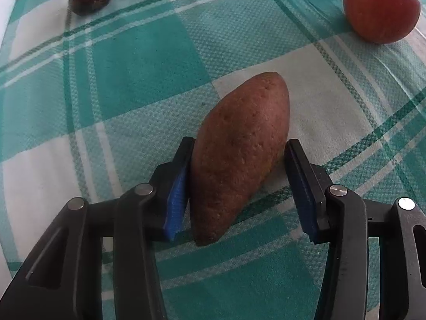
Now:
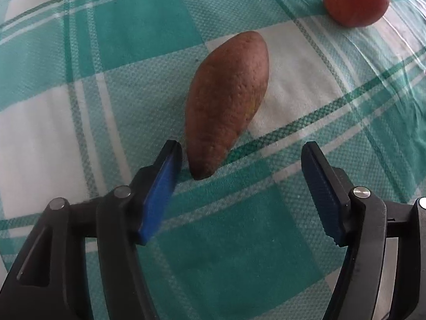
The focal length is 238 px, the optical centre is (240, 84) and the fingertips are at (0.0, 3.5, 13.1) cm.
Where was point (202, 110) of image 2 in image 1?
[210, 171]
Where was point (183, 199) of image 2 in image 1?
[191, 259]
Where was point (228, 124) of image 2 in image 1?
[239, 190]
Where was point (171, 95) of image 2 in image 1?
[175, 147]
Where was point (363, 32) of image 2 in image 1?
[393, 48]
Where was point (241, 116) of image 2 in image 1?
[255, 180]
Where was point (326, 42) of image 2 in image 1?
[352, 67]
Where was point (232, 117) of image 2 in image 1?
[244, 182]
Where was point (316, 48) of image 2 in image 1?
[341, 76]
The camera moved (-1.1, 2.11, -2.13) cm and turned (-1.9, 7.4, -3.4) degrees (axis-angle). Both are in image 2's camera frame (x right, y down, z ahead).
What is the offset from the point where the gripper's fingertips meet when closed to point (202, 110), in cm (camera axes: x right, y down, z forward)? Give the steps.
Match in image 1: (210, 171)
Lens distortion: too large to triangulate
Estimated depth ~ 11.1 cm
Right of the camera = (x - centre x) * depth / focal length = (202 - 240) * 11.1 / 238 = -1.8 cm
Down from the camera = (y - centre y) * depth / focal length = (110 - 84) * 11.1 / 238 = 1.2 cm
From the fingertips = (right, down, depth) - fingertips = (-1.8, 1.2, 11.1) - (0.0, 3.5, 13.1) = (-1.8, -2.3, -2.0) cm
Between the fingers? no
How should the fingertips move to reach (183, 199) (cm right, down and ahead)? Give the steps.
Match in image 1: (191, 259)
Lens distortion: too large to triangulate
Estimated depth ~ 11.4 cm
Right of the camera ~ -3.0 cm
Down from the camera ~ 6.2 cm
From the fingertips = (right, down, depth) - fingertips = (-3.0, 6.2, 11.4) - (0.0, 3.5, 13.1) = (-3.0, 2.7, -1.7) cm
Between the fingers? no
